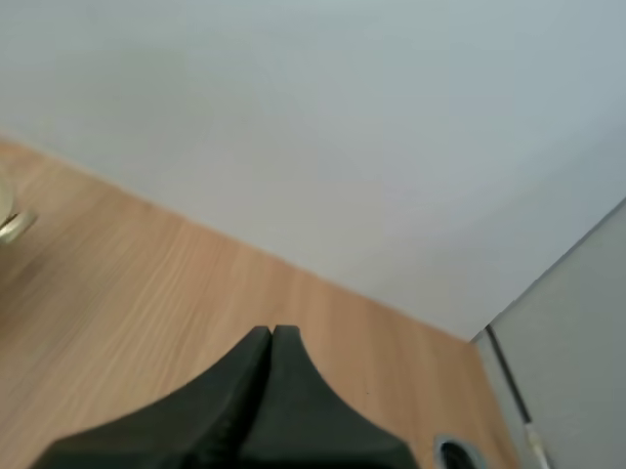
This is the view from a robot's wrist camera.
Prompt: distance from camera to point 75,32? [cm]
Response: Approx. 42 cm

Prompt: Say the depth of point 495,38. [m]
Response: Approx. 0.40 m

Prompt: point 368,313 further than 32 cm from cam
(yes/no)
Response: Yes

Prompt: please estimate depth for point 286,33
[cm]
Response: Approx. 41 cm

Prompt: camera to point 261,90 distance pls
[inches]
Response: Approx. 18 in

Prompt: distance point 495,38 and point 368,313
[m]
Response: Approx. 0.38 m

